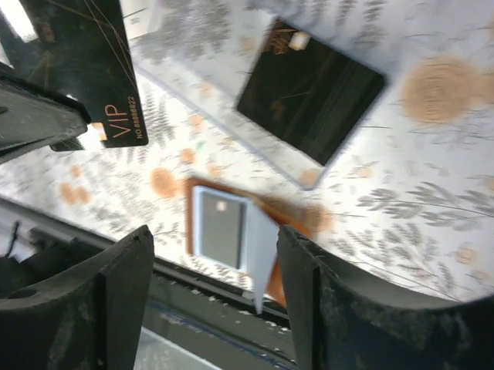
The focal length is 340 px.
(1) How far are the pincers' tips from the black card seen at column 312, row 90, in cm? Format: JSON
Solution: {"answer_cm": 16.2}
